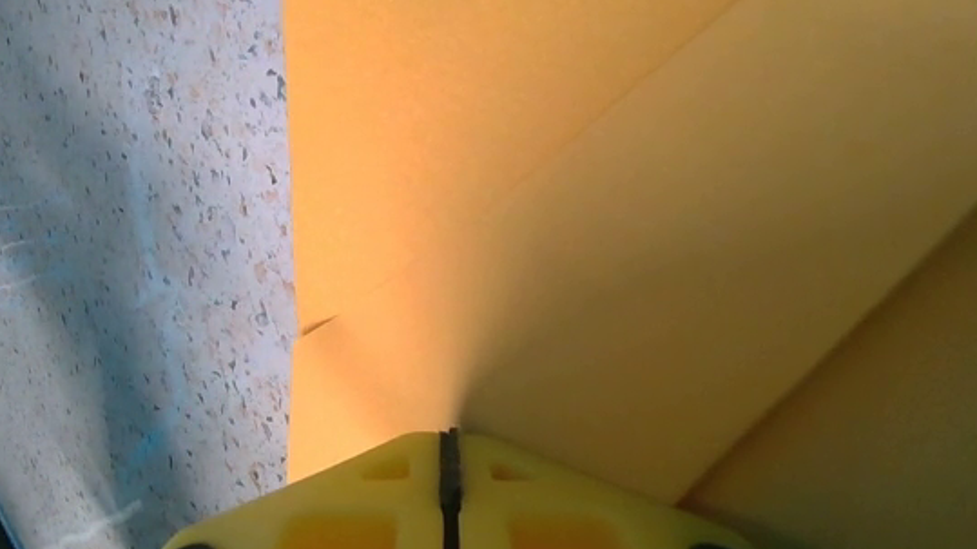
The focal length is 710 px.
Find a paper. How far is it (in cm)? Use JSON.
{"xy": [662, 279], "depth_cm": 6.6}
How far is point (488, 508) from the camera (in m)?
0.068
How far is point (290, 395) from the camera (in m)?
0.121
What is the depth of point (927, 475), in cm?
5.4
